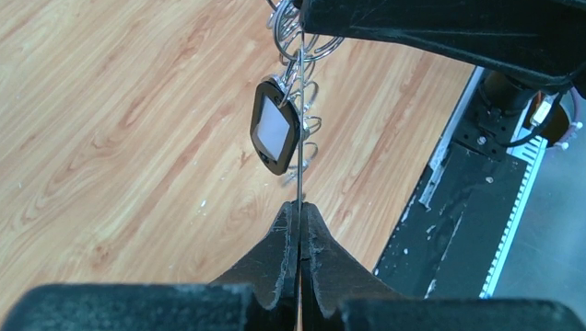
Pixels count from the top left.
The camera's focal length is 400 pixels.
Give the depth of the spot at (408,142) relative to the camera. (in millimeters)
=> 524 millimeters or so.
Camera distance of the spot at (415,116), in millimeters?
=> Around 539 millimeters.
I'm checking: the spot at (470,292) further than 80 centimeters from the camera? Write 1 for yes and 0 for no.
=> 0
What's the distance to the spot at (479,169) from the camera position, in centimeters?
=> Close to 50.9 centimeters.
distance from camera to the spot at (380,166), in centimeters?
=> 50.8 centimeters from the camera.
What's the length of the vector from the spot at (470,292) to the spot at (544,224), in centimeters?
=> Just about 13.9 centimeters.
